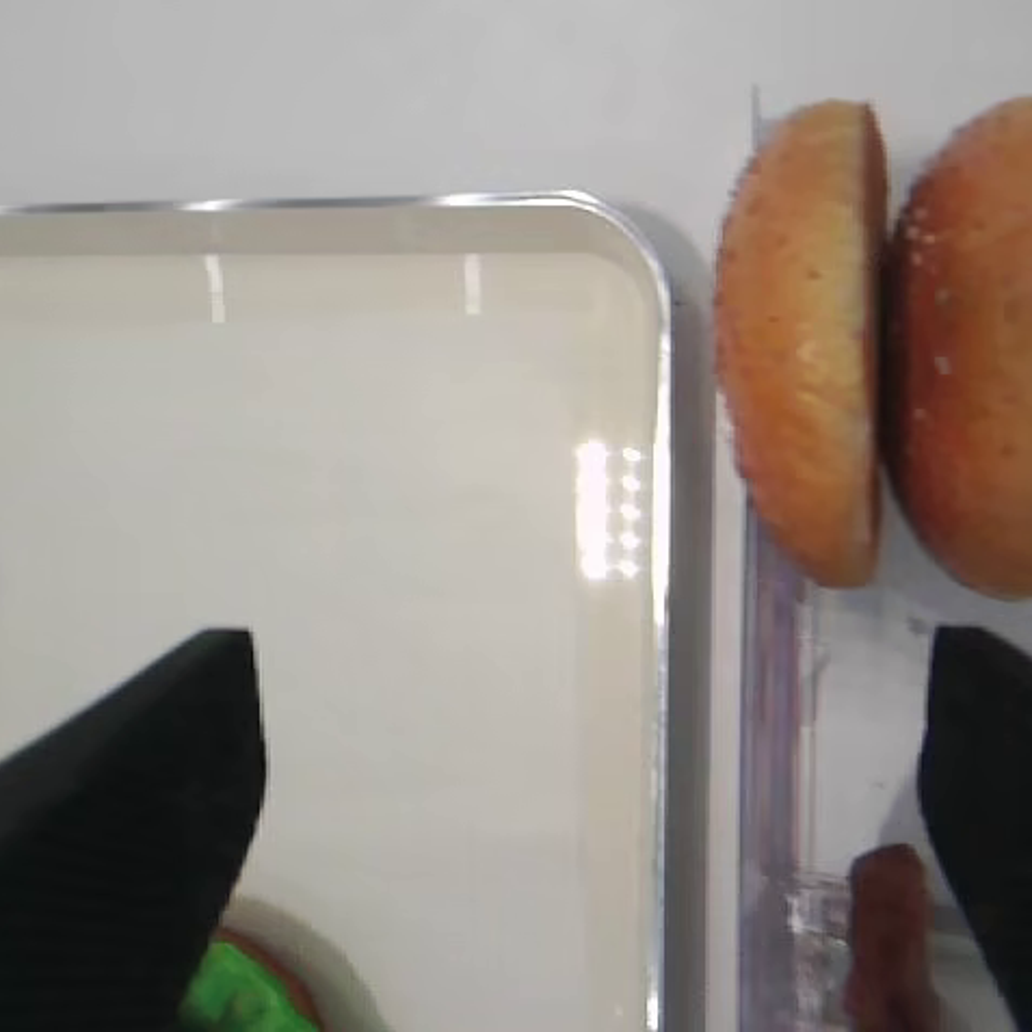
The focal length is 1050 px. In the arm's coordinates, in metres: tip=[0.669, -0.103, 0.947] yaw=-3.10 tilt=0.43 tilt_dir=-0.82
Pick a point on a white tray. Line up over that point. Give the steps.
White tray: pixel (360, 431)
Spot straight below the gripper: (762, 546)
Offset right in the picture ≈ -0.113 m
Offset up in the picture ≈ 0.029 m
Picture right, in the arm's axes = (cos(yaw), sin(yaw)) = (cos(-3.10), sin(-3.10)) = (-0.999, -0.042)
Picture up, in the arm's axes = (-sin(yaw), cos(yaw)) = (0.042, -0.999)
Move = offset right × picture right + offset up × picture up = -0.113 × (-0.999, -0.042) + 0.029 × (0.042, -0.999) = (0.114, -0.024) m
Goal = tip + move = (0.669, -0.103) + (0.114, -0.024) = (0.783, -0.127) m
Length of the move = √(0.114² + (-0.024)²) = 0.116 m
Lined up already (within 0.02 m)? 0.116 ≥ 0.02, so no
